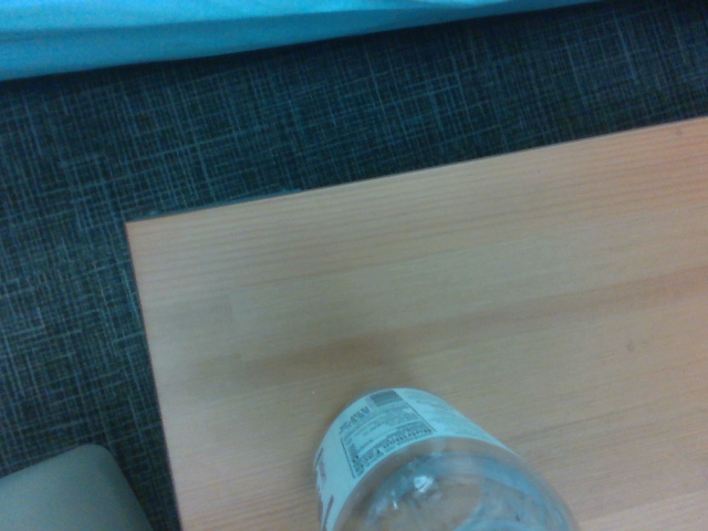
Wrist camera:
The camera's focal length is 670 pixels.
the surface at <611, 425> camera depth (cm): 30.0
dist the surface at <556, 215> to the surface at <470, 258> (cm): 4.4
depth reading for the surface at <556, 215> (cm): 30.0
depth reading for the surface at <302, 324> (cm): 28.6
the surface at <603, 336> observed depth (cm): 30.1
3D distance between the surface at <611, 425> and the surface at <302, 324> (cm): 14.4
